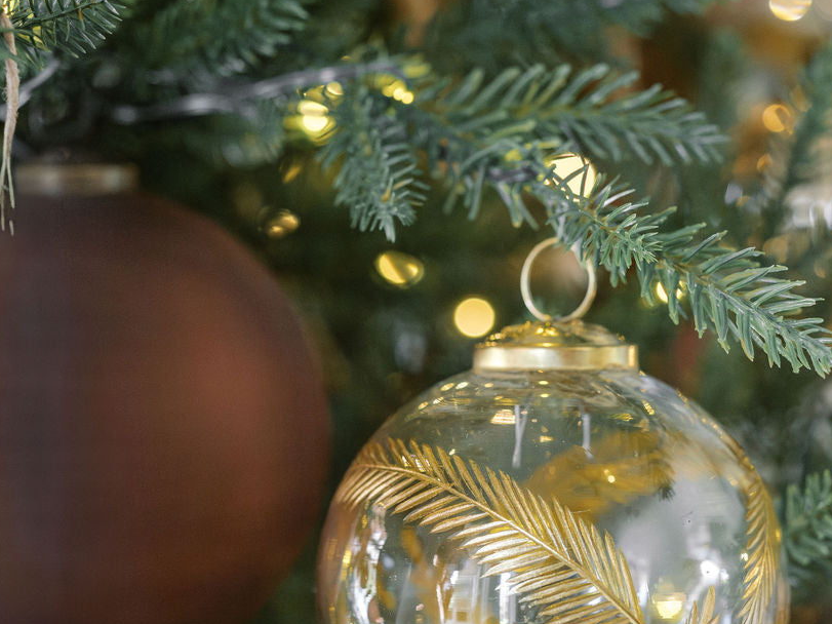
| camera depth of the gold metal ornament cap seen at (x=554, y=349) (inches) | 10 |
| the gold metal ornament cap seen at (x=554, y=349) major axis length (inches) | 1 |
